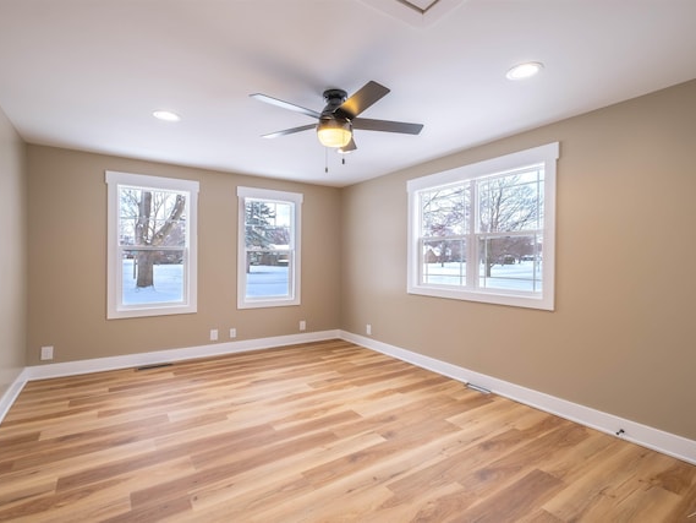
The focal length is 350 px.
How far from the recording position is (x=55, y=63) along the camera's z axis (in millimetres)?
2175

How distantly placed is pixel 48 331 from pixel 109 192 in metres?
1.66

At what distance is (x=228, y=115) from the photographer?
9.65 ft

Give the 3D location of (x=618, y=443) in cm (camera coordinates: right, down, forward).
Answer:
(196, 132, 258)

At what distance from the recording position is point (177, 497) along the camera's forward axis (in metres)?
1.93

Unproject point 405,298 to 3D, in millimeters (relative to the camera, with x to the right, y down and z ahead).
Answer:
(755, 484, 4635)

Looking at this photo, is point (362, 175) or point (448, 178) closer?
point (448, 178)

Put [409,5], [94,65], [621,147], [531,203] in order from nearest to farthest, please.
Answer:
[409,5] → [94,65] → [621,147] → [531,203]

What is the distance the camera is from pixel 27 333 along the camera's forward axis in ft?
12.1

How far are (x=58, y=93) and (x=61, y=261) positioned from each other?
2053mm

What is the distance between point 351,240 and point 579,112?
11.2 ft

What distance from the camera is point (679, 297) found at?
2423mm

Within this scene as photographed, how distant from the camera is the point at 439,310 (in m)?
4.15

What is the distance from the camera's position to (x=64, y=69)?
2.24m

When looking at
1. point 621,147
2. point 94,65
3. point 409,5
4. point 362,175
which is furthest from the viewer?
point 362,175

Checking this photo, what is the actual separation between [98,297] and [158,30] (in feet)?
10.8

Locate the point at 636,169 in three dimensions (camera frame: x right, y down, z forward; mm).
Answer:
(2137, -679, 2629)

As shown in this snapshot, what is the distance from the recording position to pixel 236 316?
16.1 ft

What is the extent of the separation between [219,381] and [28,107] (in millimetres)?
2949

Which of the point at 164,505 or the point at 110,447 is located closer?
the point at 164,505

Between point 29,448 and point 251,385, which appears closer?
point 29,448

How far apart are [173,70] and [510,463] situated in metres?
3.37

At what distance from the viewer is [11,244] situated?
3142mm
